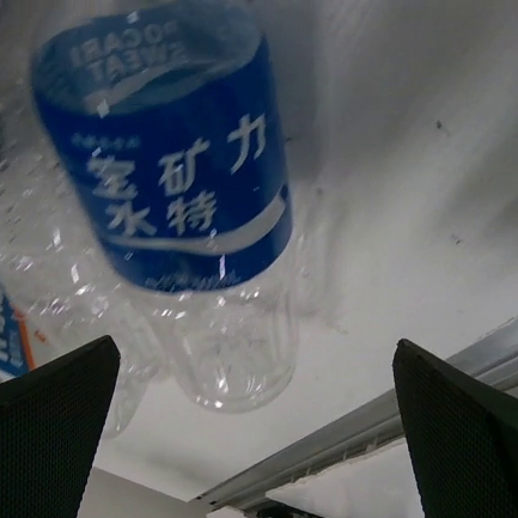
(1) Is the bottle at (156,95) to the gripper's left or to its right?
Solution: left
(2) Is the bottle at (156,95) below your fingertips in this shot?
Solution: no
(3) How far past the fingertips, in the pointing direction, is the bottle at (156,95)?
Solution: about 0.019 metres
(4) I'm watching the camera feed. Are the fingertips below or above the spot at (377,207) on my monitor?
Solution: below
